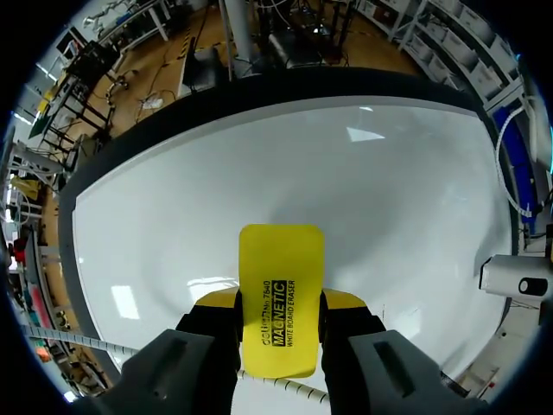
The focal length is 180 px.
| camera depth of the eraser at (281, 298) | 9 cm |
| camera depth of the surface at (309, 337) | 8 cm |
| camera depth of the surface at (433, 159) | 16 cm |
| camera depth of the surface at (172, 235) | 16 cm |
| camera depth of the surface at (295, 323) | 8 cm |
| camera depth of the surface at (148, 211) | 16 cm |
